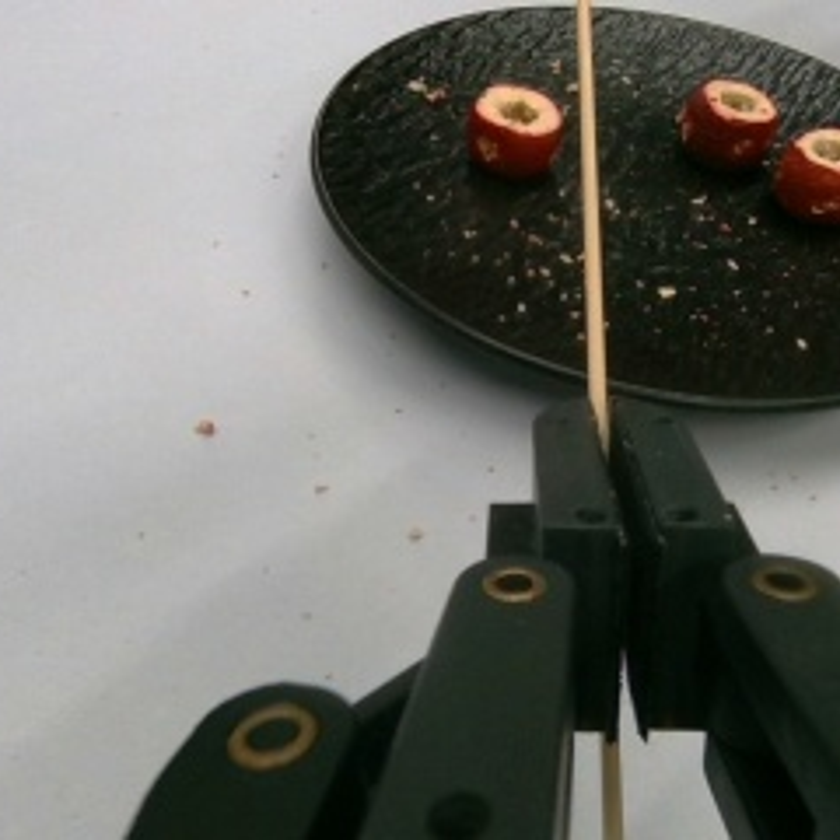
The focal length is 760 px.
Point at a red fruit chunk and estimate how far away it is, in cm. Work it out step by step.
Pixel: (512, 131)
Opposite edges: (470, 131), (561, 131)
Apparent size = 561 - 470 = 91 px
True size ≈ 2.7 cm
Depth = focal length · true size / apparent size = 760 · 2.7 / 91 = 22.5 cm
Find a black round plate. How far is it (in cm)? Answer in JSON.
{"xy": [775, 313], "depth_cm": 20.6}
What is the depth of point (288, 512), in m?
0.163
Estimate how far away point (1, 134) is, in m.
0.241
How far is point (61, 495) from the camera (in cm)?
16.0
